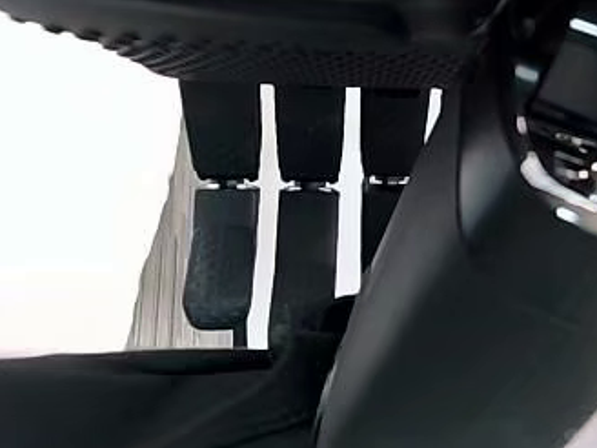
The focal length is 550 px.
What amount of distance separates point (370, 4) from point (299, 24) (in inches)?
0.40

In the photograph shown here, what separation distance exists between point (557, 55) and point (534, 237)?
0.070 ft

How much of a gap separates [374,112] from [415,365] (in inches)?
2.94

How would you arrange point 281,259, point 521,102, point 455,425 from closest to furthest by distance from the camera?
point 521,102
point 455,425
point 281,259

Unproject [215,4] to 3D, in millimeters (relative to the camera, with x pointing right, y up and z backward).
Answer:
(-10, 27, -68)

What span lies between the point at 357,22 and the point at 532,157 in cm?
2.8

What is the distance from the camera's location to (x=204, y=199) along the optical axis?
6.54 inches

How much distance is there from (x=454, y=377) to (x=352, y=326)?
0.021 metres

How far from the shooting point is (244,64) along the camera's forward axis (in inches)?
4.01

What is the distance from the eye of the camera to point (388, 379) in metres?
0.086

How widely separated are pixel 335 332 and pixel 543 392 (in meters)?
0.064

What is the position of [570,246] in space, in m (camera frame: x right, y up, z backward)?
(0.031, -0.003, -0.060)

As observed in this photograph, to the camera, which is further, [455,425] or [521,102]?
[455,425]

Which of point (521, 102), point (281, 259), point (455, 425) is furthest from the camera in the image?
point (281, 259)

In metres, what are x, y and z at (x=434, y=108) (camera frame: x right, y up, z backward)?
(0.034, 0.029, -0.134)

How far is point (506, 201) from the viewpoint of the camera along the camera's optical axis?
61 mm

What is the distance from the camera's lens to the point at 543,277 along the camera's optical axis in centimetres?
6.4

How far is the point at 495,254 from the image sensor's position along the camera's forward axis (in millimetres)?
64

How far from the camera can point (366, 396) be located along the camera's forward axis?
0.091m

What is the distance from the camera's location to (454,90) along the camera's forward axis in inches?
2.81

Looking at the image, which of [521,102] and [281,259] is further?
[281,259]

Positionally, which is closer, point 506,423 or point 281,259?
point 506,423

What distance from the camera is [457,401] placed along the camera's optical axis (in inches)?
3.22
